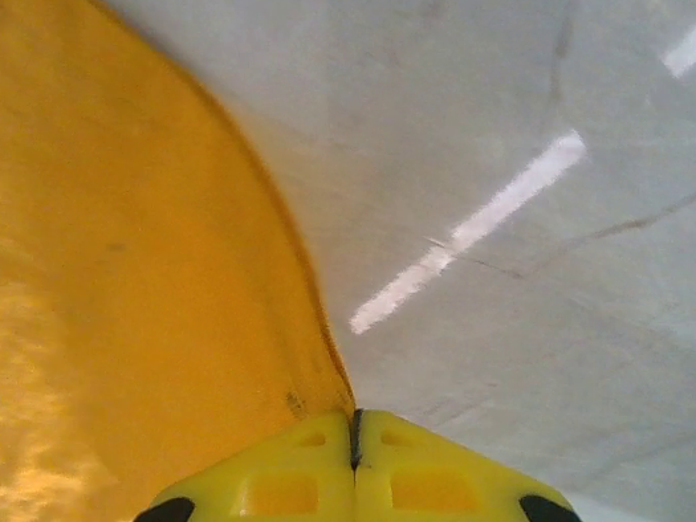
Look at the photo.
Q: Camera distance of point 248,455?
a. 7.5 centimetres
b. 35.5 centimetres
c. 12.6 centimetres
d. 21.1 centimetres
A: a
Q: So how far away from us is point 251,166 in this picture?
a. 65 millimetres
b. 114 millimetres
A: b
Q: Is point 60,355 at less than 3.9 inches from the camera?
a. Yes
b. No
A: b
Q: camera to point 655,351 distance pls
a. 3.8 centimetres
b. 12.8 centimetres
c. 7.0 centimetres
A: b
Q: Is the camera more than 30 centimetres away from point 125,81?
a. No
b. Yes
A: a
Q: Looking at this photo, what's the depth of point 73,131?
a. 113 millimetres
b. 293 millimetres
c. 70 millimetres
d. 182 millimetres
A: a
